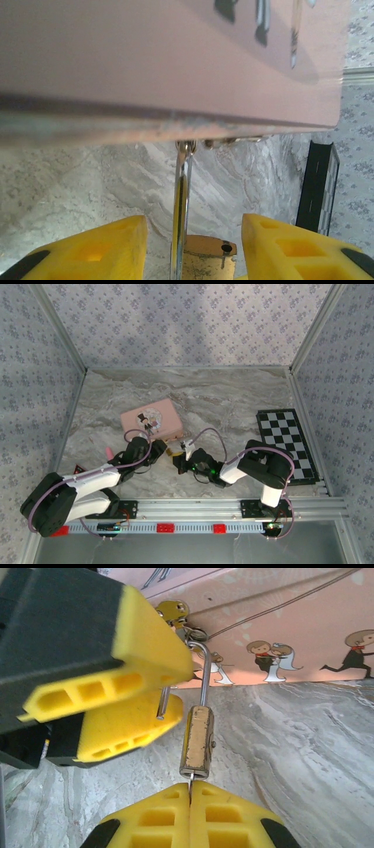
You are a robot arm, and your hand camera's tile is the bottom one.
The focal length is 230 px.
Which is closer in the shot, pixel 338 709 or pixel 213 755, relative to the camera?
pixel 338 709

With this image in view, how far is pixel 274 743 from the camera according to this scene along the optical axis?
0.440 feet

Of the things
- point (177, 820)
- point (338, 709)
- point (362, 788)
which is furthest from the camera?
point (338, 709)

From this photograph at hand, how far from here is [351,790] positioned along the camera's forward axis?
0.104 meters

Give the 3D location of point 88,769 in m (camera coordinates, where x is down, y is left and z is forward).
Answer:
(0.058, 0.092, 0.211)

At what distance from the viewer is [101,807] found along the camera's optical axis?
17.6 centimetres

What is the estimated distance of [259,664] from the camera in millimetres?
142

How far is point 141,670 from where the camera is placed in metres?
0.065

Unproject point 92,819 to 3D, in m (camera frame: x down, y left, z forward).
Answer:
(0.087, 0.074, 0.175)

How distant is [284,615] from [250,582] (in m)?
0.024

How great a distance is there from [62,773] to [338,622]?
255 mm

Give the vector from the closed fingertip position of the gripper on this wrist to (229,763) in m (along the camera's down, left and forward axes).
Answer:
(-0.001, -0.025, 0.048)

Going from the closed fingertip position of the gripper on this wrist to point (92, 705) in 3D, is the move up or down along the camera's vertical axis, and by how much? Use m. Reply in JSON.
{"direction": "up", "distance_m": 0.036}

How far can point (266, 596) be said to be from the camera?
0.332 feet

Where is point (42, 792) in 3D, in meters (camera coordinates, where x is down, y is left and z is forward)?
(0.086, 0.148, 0.230)

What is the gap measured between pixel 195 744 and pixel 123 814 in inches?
1.70

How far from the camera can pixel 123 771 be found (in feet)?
0.611

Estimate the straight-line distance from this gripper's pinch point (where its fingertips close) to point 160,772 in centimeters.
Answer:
7.6

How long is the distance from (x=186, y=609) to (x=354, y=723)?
106 mm

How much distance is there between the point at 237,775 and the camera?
13.5 cm

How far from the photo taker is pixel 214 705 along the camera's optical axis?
0.174 meters

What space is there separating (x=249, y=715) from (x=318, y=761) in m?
0.050

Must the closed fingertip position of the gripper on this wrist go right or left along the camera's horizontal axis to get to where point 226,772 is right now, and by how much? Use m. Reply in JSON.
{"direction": "right", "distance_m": 0.022}

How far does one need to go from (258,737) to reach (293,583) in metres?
0.085

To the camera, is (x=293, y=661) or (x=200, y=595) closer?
(x=200, y=595)

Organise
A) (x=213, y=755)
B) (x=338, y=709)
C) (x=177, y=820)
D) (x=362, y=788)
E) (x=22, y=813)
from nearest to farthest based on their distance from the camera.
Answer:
(x=177, y=820)
(x=362, y=788)
(x=338, y=709)
(x=213, y=755)
(x=22, y=813)
